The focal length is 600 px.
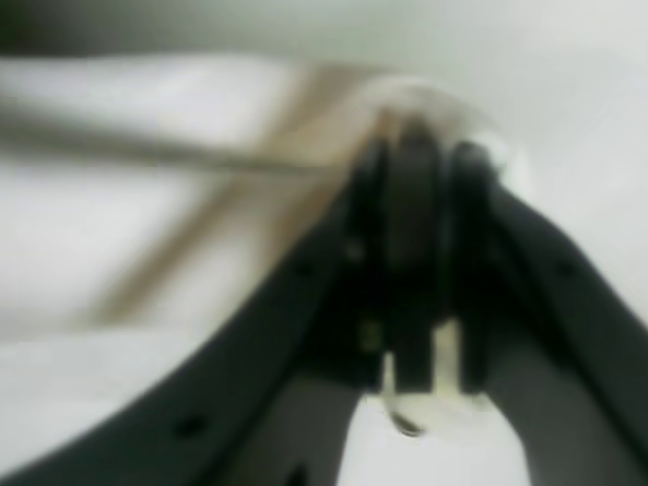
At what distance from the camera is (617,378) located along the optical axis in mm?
60

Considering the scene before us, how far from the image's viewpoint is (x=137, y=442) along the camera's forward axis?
6.1 centimetres

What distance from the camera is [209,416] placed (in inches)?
2.51

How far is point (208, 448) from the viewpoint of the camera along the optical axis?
0.06 metres

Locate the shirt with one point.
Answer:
(67, 178)

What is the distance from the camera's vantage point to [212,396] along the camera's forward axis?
66mm
